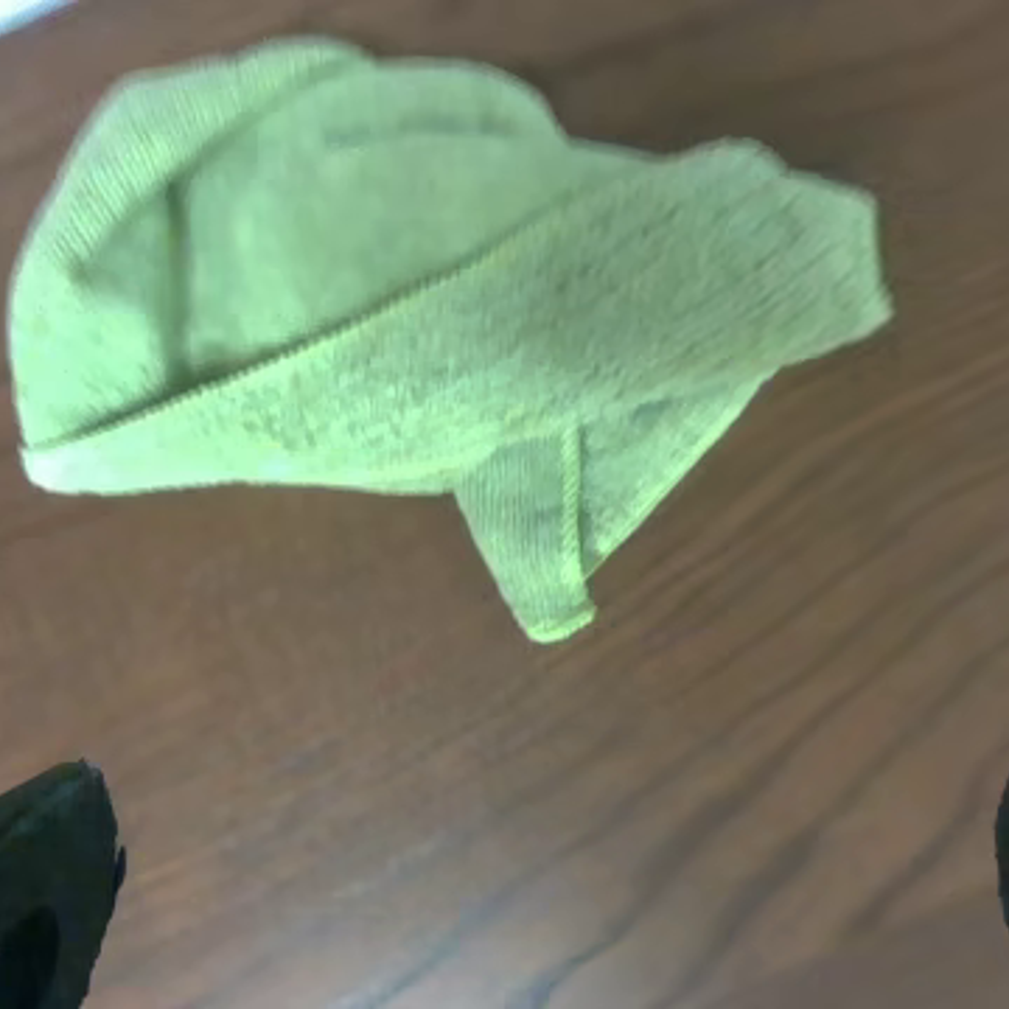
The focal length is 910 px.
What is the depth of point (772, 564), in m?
0.241
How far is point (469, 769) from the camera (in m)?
0.241
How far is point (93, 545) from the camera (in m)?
0.259
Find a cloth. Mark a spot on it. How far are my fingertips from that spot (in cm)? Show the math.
Where the fingertips would meet: at (539, 834), depth ≈ 9.5 cm
Cloth: at (371, 292), depth ≈ 23.1 cm
Ahead = object depth − fingertip depth = 23.1 − 9.5 = 13.6 cm
Right of the fingertips ≈ -4.3 cm
Down from the fingertips ≈ -8.8 cm
Distance = √(ahead² + right² + down²) = √(13.6² + (-4.3)² + (-8.8)²) = 16.8 cm
